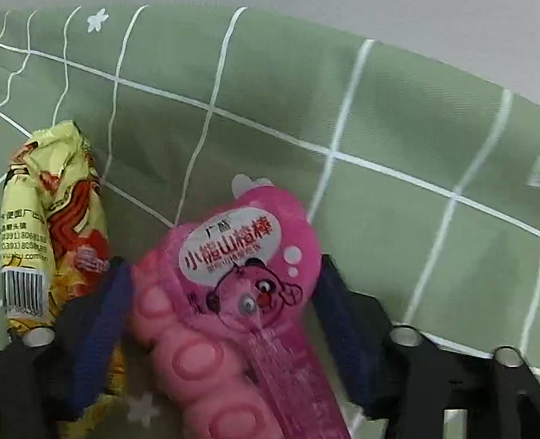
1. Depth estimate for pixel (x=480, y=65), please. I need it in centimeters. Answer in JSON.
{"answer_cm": 11.0}
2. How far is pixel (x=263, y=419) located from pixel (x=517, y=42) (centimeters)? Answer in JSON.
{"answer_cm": 14.1}
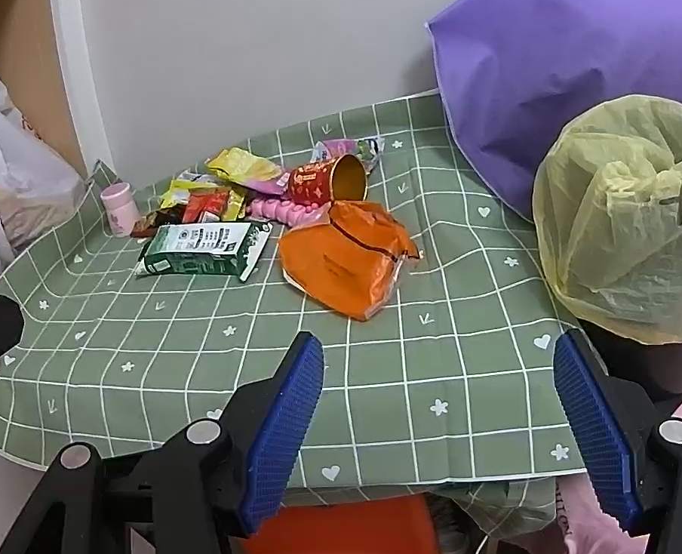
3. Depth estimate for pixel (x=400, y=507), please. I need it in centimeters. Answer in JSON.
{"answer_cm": 59.6}
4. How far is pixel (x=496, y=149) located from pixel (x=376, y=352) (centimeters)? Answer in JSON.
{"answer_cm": 30.8}
